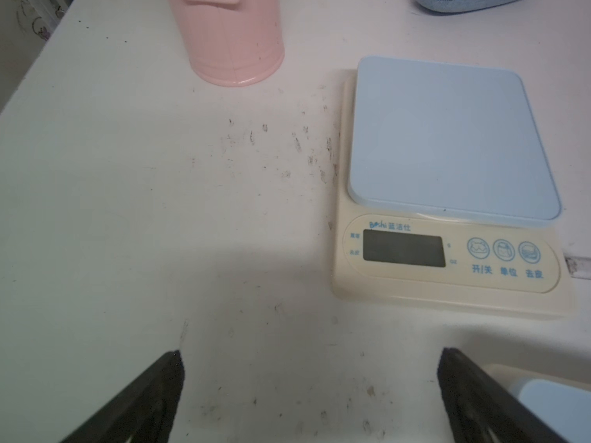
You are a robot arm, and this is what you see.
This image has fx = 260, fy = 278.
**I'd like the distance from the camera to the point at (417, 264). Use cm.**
About 14.8 cm.

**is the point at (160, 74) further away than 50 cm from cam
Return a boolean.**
False

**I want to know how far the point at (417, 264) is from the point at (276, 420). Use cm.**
About 10.9 cm.

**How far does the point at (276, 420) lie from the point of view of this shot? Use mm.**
About 140 mm.

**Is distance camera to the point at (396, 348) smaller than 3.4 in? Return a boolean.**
False

